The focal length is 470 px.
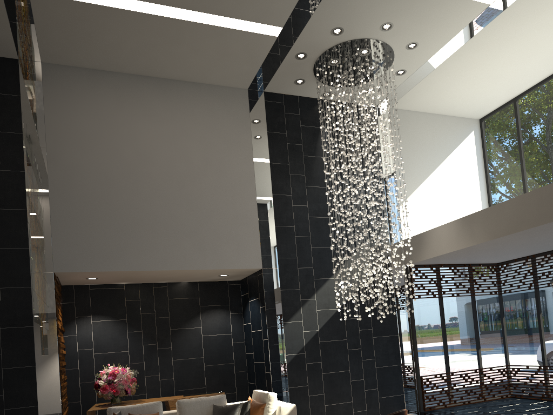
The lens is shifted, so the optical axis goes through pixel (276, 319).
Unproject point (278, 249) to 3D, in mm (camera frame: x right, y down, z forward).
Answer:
(33, -1209, 8043)

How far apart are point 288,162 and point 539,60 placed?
15.1ft

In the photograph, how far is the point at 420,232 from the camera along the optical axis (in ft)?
30.2

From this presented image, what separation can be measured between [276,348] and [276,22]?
4.82 meters

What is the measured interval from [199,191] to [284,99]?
2413 millimetres

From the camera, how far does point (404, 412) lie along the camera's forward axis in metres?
3.61

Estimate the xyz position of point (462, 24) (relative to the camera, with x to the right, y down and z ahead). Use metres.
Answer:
(2.73, -4.32, 6.82)

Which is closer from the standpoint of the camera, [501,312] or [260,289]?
[260,289]

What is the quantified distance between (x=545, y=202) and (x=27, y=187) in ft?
23.5

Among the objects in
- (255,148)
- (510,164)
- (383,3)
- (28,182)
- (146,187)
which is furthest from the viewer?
(510,164)

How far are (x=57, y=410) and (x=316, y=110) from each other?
6.68 metres

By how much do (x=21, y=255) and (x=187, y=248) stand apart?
236 centimetres

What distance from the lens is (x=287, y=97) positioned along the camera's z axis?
8335 millimetres

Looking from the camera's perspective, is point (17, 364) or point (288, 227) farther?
point (288, 227)

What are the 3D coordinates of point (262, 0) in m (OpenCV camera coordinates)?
(-0.18, -4.12, 6.02)

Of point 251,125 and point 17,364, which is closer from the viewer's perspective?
point 17,364

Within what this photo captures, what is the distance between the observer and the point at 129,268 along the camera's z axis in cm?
711

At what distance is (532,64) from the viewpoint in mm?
8021

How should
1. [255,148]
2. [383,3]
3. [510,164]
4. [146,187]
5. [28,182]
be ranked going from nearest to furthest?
1. [383,3]
2. [28,182]
3. [146,187]
4. [255,148]
5. [510,164]

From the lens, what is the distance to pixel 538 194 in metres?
6.27

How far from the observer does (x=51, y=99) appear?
6891mm

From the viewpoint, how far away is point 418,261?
8.62m

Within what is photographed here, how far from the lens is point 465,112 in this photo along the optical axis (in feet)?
31.6
